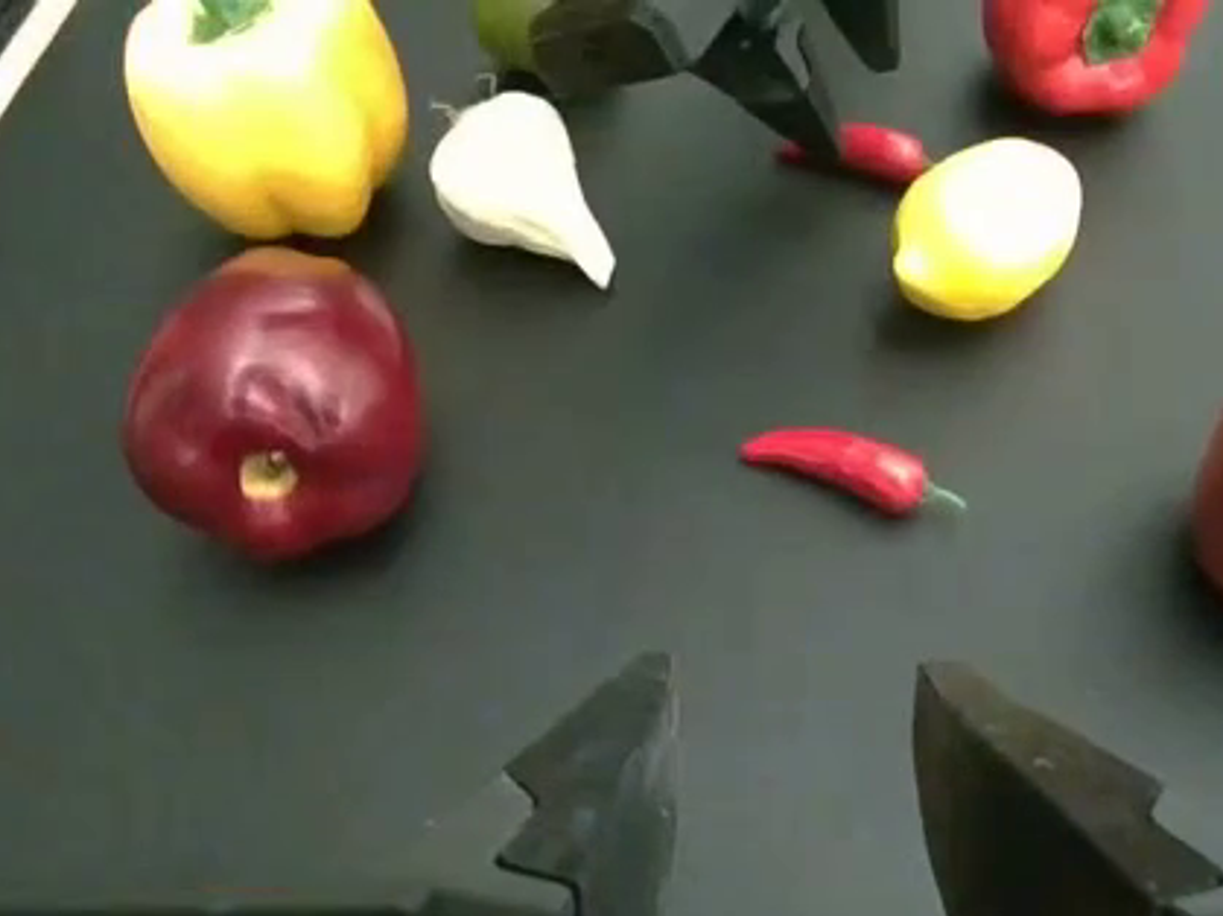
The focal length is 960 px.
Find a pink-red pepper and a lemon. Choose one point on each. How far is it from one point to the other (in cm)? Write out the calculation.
Pink-red pepper: pixel (877, 471), depth ≈ 26.5 cm
Lemon: pixel (988, 220), depth ≈ 27.7 cm
Difference in the image plane ≈ 8.2 cm
Depth difference = 27.7 - 26.5 = 1.2 cm
Total distance = √(difference in the image plane² + depth difference²) = √(8.2² + 1.2²) = 8.3 cm
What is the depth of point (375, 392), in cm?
23.5
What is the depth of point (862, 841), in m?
0.225
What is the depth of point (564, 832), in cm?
6.6
